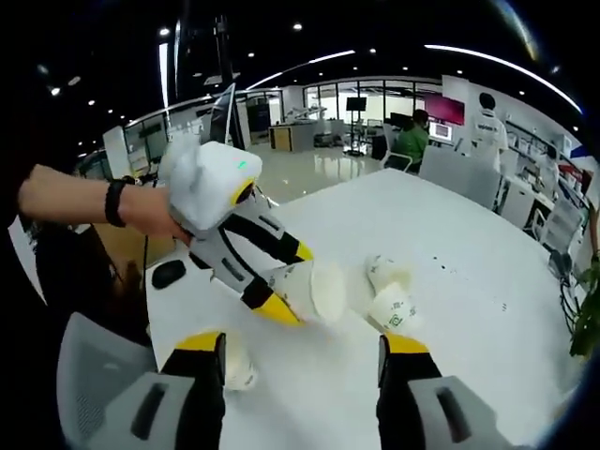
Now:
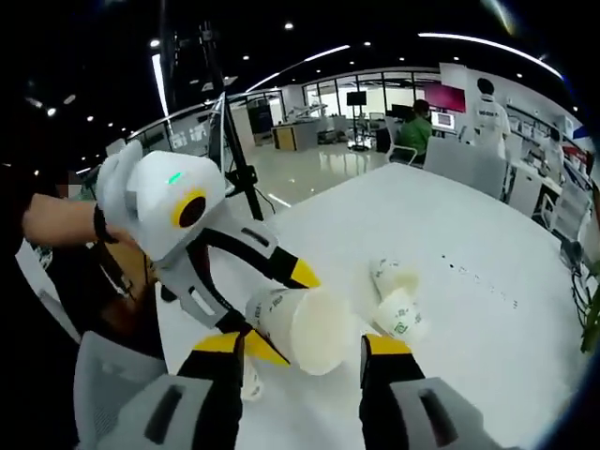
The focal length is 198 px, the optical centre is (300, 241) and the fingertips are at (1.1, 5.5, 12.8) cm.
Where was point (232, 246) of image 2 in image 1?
[249, 230]
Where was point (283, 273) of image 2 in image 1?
[287, 253]
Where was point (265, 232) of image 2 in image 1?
[275, 220]
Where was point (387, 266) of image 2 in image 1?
[382, 262]
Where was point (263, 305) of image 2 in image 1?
[276, 276]
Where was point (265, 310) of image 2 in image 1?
[280, 279]
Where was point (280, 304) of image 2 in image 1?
[293, 272]
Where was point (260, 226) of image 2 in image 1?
[270, 215]
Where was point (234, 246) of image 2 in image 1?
[251, 229]
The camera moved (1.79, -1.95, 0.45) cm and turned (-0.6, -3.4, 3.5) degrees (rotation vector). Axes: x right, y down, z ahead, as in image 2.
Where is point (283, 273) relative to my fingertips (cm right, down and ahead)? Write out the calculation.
Same point in image 1: (287, 253)
Lens distortion: small
Corrected for the turn = (287, 253) rotated by (0.6, 3.4, -3.5) degrees = (299, 251)
Shift in y = 251 − 273 = -22 px
Pixels from centre = 251 − 241 = 10 px
Depth = (focal length × move down − pixels from centre × move ahead) / shift = (198 × (-1.95) − 10 × 0.45) / (-22) = (-386.1 − 4.5) / (-22) = -390.6 / (-22) = 17.8 cm
Right of the camera = (x − centre x) × depth / focal length = (283 − 300) × 17.8 / 198 = -1.5 cm
Down from the camera = (y − centre y) × depth / focal length = (273 − 241) × 17.8 / 198 = 2.9 cm
From the fingertips = (right, down, depth) − fingertips = (-1.5, 2.9, 17.8) − (1.1, 5.5, 12.8) = (-2.6, -2.6, 5.0) cm
Would the fingertips close on that exact spot? no
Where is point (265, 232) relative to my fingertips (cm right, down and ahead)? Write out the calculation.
Same point in image 1: (275, 220)
Lens distortion: small
Corrected for the turn = (275, 220) rotated by (0.6, 3.4, -3.5) degrees = (286, 219)
Shift in x = 286 − 265 = 21 px
Pixels from centre = 286 − 300 = -14 px
Depth = (focal length × move right − pixels from centre × move ahead) / shift = (198 × 1.79 − (-14) × 0.45) / 21 = (354.42 − (-6.3)) / 21 = 360.72 / 21 = 17.2 cm
Right of the camera = (x − centre x) × depth / focal length = (265 − 300) × 17.2 / 198 = -3.0 cm
Down from the camera = (y − centre y) × depth / focal length = (232 − 241) × 17.2 / 198 = -0.8 cm
From the fingertips = (right, down, depth) − fingertips = (-3.0, -0.8, 17.2) − (1.1, 5.5, 12.8) = (-4.1, -6.3, 4.4) cm
Would the fingertips close on that exact spot? no
